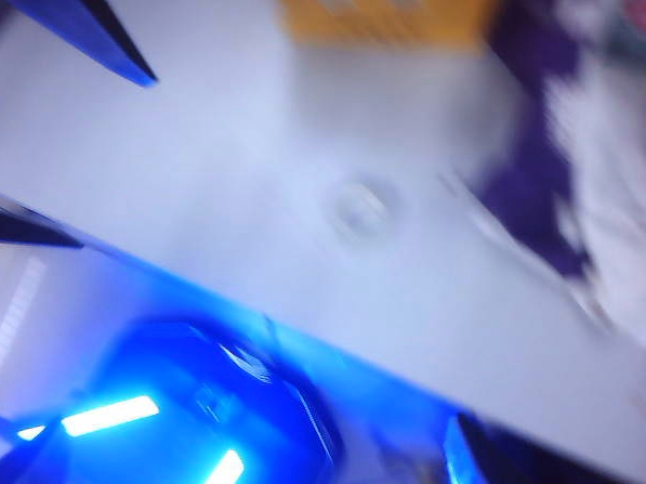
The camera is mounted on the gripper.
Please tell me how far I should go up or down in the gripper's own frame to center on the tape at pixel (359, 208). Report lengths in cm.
Down: 10.0 cm.
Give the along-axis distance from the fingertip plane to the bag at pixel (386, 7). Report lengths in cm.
29.0 cm.
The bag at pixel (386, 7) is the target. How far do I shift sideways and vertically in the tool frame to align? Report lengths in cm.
Right: 5.6 cm; up: 3.8 cm.
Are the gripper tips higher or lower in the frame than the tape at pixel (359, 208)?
Lower.
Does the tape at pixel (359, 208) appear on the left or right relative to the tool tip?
Right.
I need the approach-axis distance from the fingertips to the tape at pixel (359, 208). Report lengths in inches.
10.5 in.
